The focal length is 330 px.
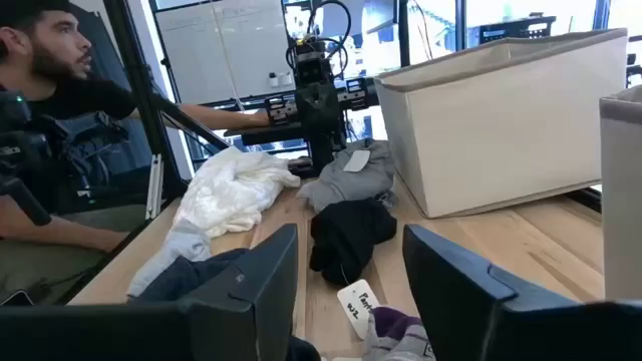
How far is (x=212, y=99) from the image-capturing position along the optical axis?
3150 millimetres

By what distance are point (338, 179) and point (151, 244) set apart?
13.05 inches

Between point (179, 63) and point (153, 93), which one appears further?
point (179, 63)

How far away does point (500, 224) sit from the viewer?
0.450 meters

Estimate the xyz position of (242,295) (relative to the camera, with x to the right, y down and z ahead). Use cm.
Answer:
(-1.6, 2.1, 6.0)

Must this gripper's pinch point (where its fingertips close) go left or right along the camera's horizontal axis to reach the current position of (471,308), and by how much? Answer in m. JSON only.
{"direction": "right", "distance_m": 0.019}

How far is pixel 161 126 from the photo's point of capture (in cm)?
70.0

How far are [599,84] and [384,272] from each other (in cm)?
36.5

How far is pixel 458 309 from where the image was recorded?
0.235 feet

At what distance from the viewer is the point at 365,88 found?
22.93 inches

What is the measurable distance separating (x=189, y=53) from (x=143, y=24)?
430 mm

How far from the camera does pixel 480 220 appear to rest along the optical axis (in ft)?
1.528

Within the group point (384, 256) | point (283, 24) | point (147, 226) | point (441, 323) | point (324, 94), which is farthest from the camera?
point (283, 24)

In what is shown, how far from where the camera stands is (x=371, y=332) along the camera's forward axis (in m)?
0.296

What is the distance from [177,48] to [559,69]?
3.260 m

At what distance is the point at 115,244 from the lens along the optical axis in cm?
58.1

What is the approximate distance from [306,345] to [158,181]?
0.568 meters

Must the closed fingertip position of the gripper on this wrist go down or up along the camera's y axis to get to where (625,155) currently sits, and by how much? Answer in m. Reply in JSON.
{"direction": "up", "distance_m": 0.032}

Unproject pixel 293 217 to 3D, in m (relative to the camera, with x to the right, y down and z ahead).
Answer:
(-0.059, 0.064, 0.569)

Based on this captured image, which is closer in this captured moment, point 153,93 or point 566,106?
point 566,106

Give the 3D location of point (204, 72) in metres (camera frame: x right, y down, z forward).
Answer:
(-1.167, -1.021, 3.063)

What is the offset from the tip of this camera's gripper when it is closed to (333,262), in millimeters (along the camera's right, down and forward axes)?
(-3, 77, 271)

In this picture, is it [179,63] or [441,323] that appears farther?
[179,63]

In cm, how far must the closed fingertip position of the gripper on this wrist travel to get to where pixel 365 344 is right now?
22.6

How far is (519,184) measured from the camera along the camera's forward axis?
467 millimetres

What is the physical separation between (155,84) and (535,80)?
2.281ft

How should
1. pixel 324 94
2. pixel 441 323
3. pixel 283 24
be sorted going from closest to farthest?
1. pixel 441 323
2. pixel 324 94
3. pixel 283 24
